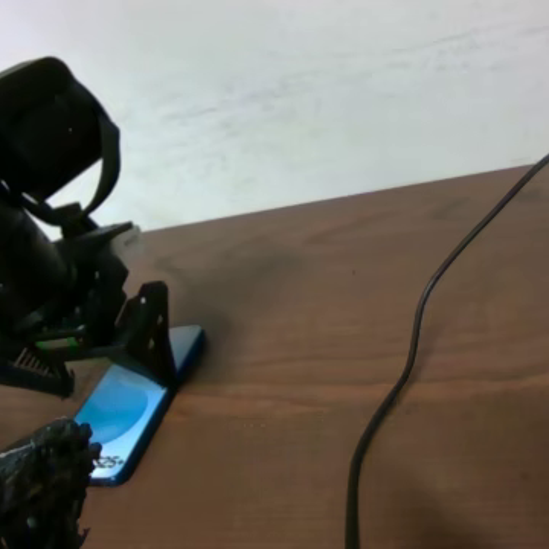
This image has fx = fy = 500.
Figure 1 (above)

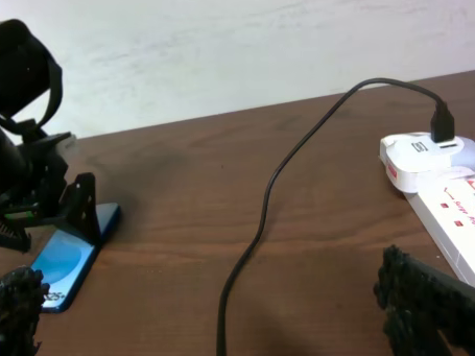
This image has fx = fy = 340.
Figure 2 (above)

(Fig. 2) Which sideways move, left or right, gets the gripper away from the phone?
right
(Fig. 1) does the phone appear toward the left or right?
left
